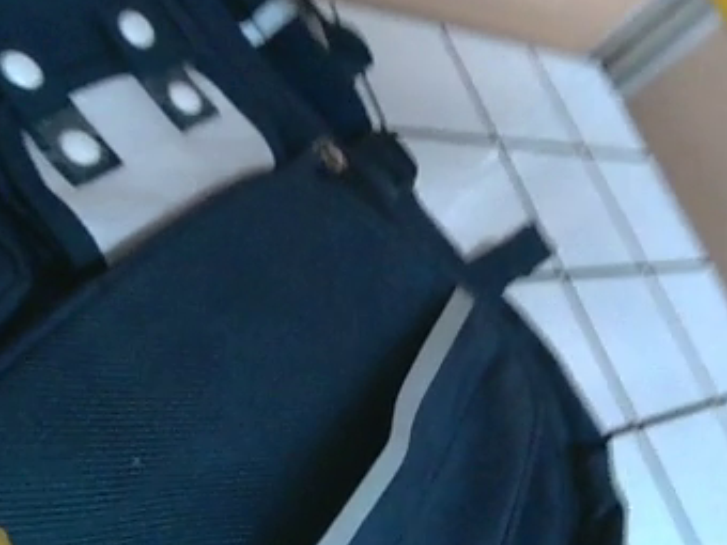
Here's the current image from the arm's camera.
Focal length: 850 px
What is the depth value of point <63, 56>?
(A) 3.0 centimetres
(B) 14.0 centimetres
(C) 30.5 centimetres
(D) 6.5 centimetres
(C)
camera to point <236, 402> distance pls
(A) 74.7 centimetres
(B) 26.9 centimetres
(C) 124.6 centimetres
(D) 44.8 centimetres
(B)
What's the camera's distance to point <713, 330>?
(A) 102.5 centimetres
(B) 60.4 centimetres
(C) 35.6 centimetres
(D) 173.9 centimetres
(B)
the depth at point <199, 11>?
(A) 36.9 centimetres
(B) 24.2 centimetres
(A)
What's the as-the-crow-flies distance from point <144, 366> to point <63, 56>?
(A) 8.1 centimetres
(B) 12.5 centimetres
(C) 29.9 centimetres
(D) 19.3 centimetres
(B)
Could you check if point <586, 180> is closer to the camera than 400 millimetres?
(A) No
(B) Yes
(A)
